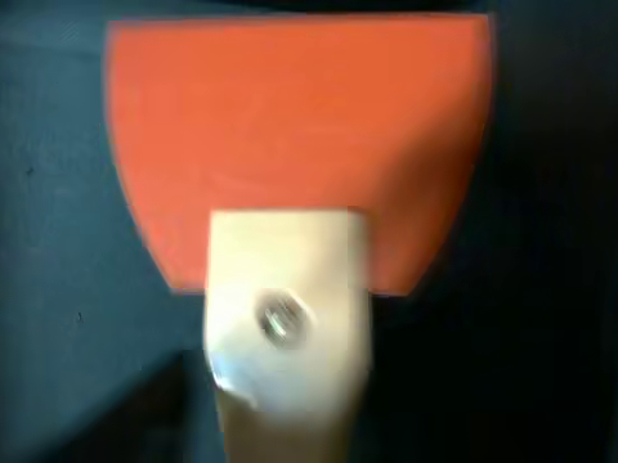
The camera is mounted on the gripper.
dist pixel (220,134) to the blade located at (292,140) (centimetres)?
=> 1.4 centimeters
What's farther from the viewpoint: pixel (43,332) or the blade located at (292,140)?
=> I'd go with pixel (43,332).
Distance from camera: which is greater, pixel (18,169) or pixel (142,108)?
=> Pixel (18,169) lies farther out.
